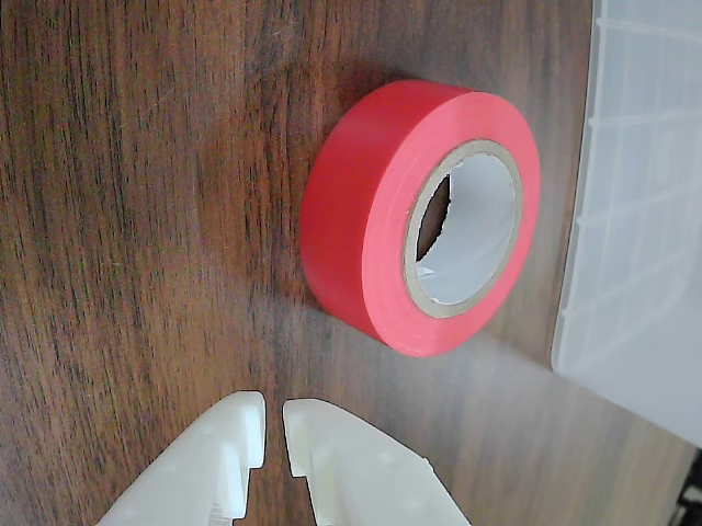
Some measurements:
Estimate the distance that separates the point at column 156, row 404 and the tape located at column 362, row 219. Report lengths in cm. Approx. 6.9 centimeters
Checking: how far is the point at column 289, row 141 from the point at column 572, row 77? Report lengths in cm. Approx. 13.4 centimeters
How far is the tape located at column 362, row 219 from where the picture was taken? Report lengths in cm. Approx. 10.6 centimeters
